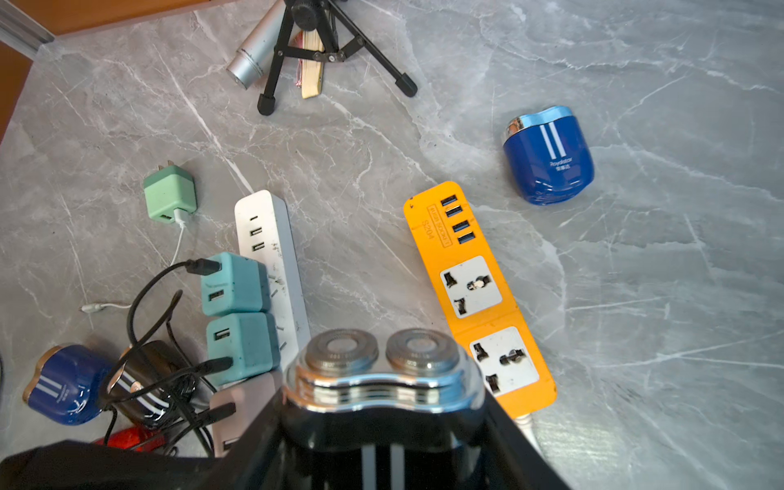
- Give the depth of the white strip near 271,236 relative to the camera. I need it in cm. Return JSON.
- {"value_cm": 24.6}
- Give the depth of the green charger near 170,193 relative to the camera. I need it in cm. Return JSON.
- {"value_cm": 28.4}
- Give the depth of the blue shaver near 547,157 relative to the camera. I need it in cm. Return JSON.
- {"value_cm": 20.8}
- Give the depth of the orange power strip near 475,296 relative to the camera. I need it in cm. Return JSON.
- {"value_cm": 19.6}
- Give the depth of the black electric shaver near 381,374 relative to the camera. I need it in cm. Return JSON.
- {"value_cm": 6.5}
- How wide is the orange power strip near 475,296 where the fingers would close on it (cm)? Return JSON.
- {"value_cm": 4.8}
